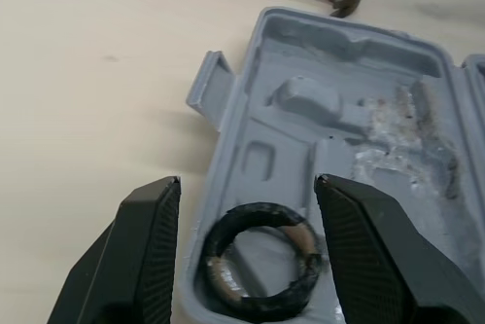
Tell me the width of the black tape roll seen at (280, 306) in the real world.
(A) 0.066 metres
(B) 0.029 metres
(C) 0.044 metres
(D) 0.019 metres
(C)
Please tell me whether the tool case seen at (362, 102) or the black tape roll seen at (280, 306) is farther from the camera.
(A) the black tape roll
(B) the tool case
(B)
